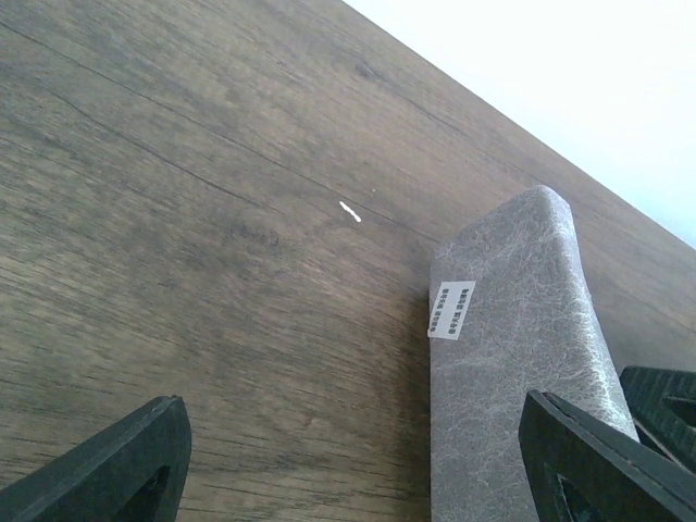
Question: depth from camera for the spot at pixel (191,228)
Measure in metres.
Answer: 0.171

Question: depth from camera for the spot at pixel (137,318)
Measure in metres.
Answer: 0.142

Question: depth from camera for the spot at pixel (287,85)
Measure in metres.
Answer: 0.256

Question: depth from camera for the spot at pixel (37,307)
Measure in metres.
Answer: 0.128

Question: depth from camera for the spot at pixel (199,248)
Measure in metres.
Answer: 0.168

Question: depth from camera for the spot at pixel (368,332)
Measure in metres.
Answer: 0.193

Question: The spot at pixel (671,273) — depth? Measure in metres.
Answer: 0.462

